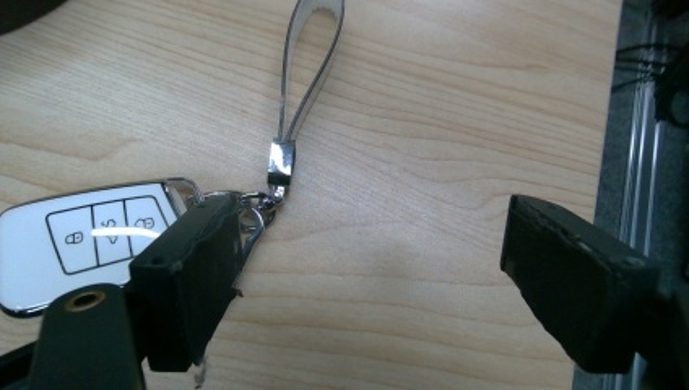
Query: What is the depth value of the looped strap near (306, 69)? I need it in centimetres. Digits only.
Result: 15.5
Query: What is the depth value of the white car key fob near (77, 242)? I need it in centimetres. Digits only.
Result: 11.4
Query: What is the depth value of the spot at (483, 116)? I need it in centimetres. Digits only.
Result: 16.2
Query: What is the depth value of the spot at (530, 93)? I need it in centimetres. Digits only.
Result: 16.8
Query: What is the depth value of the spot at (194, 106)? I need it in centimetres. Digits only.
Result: 14.5
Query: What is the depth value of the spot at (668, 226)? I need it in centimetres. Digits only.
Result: 94.1
